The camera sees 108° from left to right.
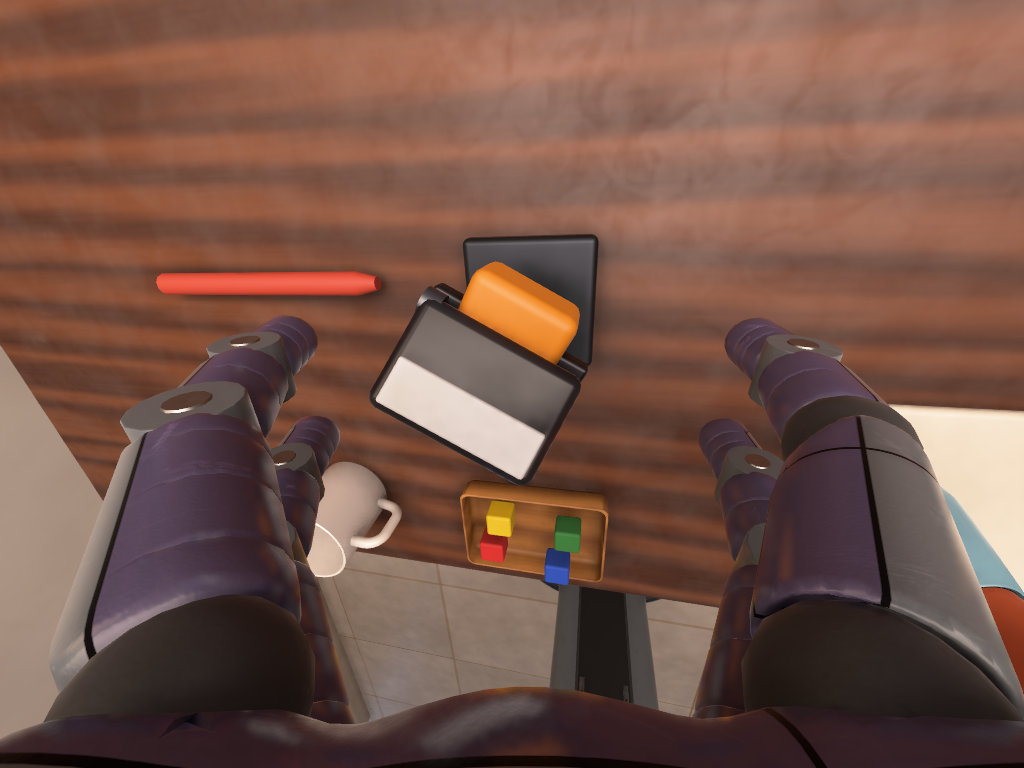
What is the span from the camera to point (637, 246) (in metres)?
0.295

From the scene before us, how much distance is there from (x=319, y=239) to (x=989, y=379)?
562 mm

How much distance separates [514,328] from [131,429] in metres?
0.172

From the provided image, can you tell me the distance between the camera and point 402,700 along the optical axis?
7.705 feet

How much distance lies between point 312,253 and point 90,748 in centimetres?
39.3

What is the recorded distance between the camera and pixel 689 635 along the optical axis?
1573mm

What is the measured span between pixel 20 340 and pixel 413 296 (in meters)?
0.567

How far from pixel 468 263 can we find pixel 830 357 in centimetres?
25.8

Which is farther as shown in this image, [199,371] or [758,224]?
[758,224]

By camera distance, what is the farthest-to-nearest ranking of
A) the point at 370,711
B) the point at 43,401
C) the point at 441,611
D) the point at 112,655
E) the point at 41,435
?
the point at 370,711, the point at 441,611, the point at 41,435, the point at 43,401, the point at 112,655

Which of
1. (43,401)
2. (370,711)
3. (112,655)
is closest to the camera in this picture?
(112,655)

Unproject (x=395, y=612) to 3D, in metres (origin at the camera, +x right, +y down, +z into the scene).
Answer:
(-0.606, 1.188, 1.943)

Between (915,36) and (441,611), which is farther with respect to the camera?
(441,611)

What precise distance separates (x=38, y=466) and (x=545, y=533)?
4.501ft

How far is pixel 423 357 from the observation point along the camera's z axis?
215 millimetres

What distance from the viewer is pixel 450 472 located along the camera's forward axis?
43.6 centimetres

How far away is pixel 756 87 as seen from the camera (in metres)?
0.241

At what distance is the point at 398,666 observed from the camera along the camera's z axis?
217.6 cm

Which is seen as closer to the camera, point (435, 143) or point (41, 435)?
point (435, 143)

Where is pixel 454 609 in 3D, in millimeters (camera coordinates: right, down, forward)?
(-281, 1104, 1828)

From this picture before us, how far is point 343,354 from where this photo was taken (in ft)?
1.296

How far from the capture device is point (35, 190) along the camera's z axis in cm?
38.5

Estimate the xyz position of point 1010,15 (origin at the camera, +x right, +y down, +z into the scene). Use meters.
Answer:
(0.277, -0.205, 0.208)
